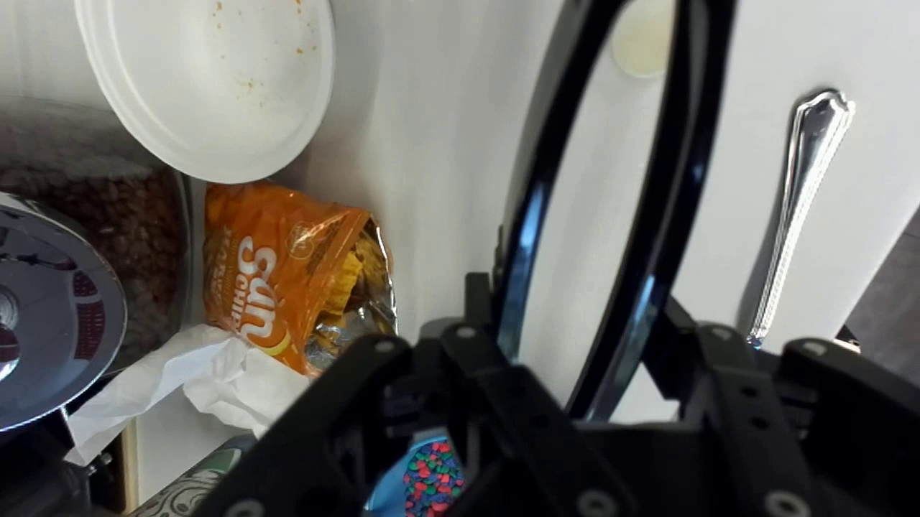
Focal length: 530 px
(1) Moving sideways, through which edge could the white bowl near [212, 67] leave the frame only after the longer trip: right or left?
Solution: right
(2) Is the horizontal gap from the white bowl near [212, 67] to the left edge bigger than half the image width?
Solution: no
